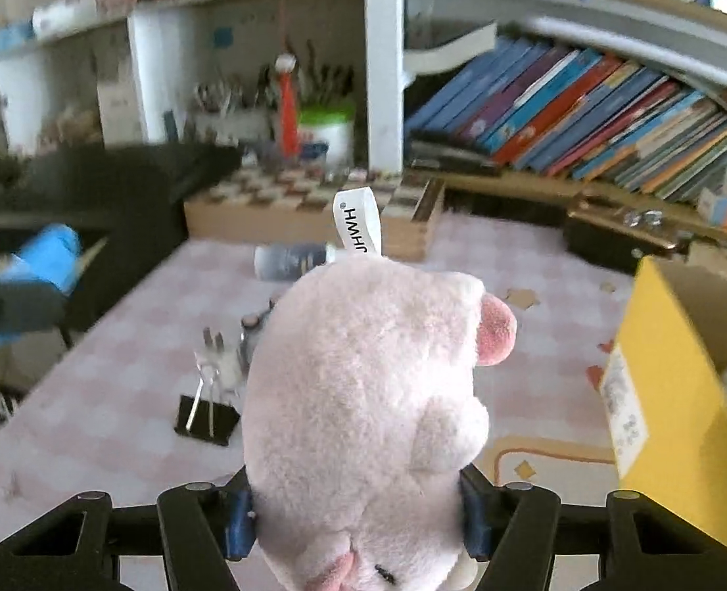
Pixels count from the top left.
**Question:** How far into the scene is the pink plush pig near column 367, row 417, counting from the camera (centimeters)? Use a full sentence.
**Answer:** The picture puts the pink plush pig near column 367, row 417 at a depth of 10 centimetres.

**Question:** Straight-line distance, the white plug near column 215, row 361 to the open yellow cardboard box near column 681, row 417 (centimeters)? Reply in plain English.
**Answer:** Straight-line distance, the white plug near column 215, row 361 to the open yellow cardboard box near column 681, row 417: 30 centimetres.

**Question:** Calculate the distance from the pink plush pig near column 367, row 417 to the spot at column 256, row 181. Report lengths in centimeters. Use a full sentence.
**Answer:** Measured point to point, the pink plush pig near column 367, row 417 and the spot at column 256, row 181 are 54 centimetres apart.

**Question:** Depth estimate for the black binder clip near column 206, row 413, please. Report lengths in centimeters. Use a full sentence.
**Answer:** From the viewpoint of this photo, the black binder clip near column 206, row 413 is 31 centimetres away.

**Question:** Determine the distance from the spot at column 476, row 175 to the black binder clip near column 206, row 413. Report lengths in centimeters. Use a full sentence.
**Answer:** Taking depth into account, the spot at column 476, row 175 and the black binder clip near column 206, row 413 are 47 centimetres apart.

